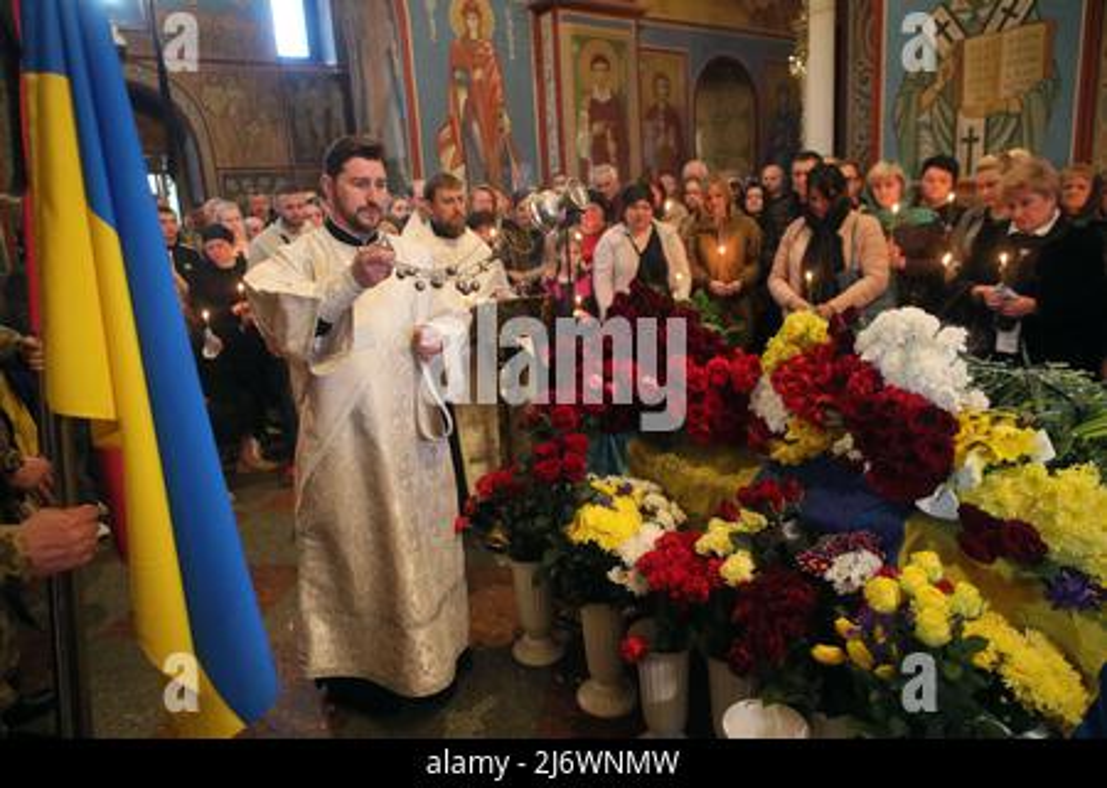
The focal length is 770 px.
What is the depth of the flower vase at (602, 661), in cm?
254.5
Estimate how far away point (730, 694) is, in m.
2.195
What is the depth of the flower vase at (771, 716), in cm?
181.8
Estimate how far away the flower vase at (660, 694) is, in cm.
227.1
